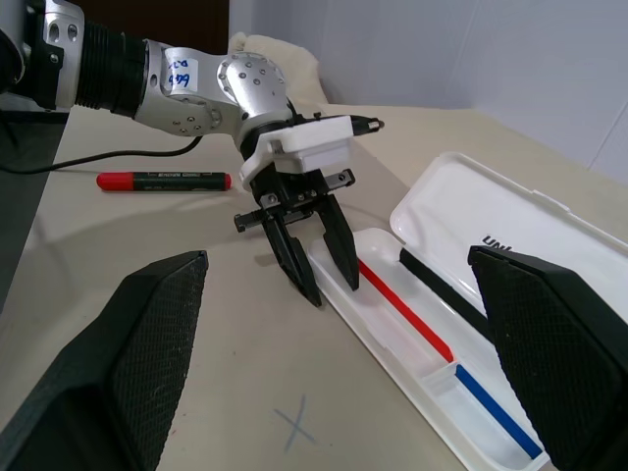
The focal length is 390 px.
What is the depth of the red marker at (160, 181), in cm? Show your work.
Physical span: about 12.5 cm
Edge pixels: (96, 181), (231, 181)
Apparent span = 231 - 96 = 135 px
Distance = focal length * physical span / apparent span = 390 * 12.5 / 135 = 36.1 cm
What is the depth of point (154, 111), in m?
0.276
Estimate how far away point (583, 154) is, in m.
0.676
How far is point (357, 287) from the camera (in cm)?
29.6
